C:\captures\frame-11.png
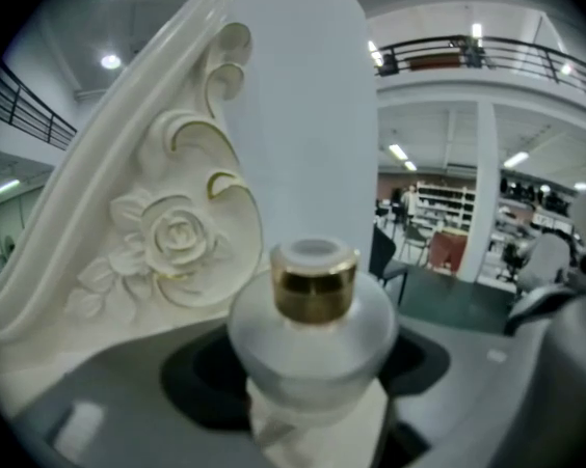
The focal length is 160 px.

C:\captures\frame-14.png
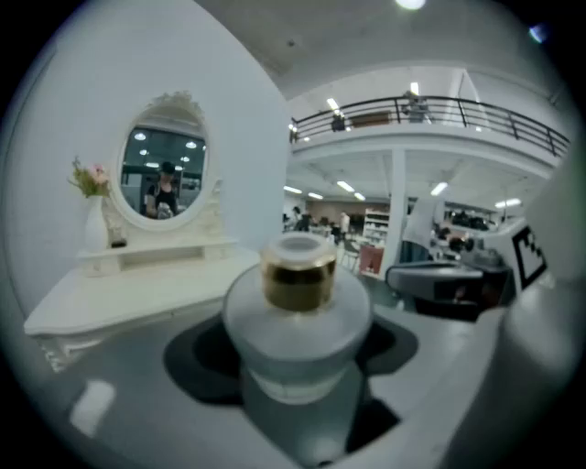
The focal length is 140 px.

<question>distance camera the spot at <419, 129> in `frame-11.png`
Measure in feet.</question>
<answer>Roughly 7.2ft.</answer>
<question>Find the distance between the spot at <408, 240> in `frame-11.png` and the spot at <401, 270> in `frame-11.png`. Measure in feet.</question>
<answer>Roughly 6.2ft.</answer>
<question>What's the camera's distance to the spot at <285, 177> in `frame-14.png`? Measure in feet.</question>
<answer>Roughly 3.8ft.</answer>
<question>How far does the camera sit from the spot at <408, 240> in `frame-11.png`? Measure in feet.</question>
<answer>Roughly 8.0ft.</answer>
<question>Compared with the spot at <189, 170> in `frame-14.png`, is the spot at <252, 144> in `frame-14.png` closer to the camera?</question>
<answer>No.</answer>
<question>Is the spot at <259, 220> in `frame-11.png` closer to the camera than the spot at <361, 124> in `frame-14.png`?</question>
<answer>Yes.</answer>
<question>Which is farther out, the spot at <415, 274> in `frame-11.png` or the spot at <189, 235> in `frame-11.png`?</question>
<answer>The spot at <415, 274> in `frame-11.png`.</answer>
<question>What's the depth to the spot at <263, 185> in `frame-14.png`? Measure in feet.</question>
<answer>Roughly 3.2ft.</answer>
